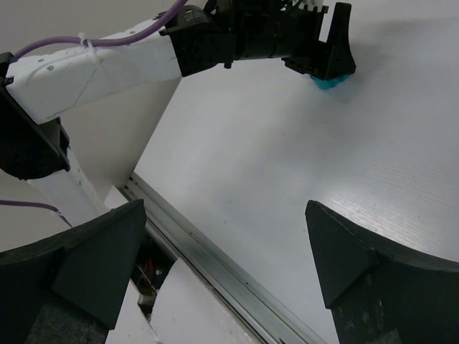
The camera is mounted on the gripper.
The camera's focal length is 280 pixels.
Input: In this picture, the metal rail at 216,261 is left of the gripper or right?
Output: left
Input: How deep is the metal rail at 216,261 relative to the fingertips, in the gripper's pointing direction? Measure in metres. Leave out the unit.
Output: 0.120
